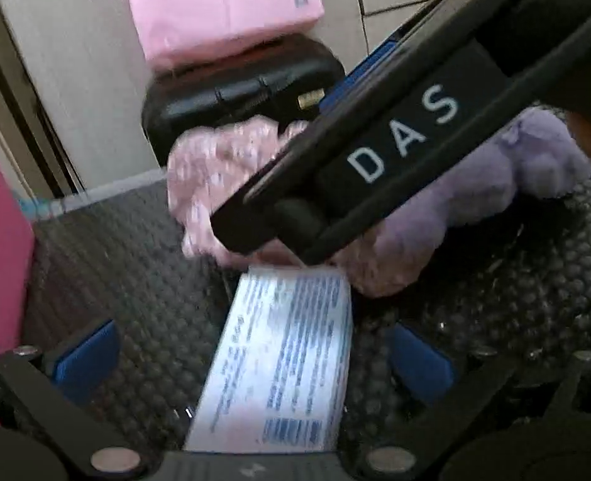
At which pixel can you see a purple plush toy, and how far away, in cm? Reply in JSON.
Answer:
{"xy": [464, 198], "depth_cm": 17.4}

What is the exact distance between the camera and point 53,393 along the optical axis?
0.080 m

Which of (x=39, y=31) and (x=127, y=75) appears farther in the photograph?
(x=127, y=75)

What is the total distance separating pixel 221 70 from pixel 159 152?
6.80 inches

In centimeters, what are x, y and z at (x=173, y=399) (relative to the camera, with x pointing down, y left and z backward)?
(5.9, 4.4, -16.2)

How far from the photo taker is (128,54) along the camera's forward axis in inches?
32.07

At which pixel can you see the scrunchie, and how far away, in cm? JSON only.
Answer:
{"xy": [207, 185], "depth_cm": 18.9}

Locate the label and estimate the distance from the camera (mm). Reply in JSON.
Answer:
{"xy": [282, 367], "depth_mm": 141}

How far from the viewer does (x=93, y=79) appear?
81.9 centimetres

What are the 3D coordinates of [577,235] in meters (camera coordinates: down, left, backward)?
(0.000, -0.126, -0.182)

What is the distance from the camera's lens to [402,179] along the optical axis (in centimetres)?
9.4

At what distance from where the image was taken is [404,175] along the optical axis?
9.3 centimetres

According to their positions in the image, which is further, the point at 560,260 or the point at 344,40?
the point at 344,40

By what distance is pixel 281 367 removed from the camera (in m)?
0.141

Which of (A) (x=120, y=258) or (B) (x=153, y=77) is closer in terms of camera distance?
(A) (x=120, y=258)

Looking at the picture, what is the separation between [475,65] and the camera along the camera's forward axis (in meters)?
0.075

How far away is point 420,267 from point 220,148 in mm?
97

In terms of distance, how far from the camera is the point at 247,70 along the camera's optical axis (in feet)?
2.413

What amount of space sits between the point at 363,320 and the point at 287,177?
8.9cm

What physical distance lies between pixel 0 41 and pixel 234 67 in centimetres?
48.3
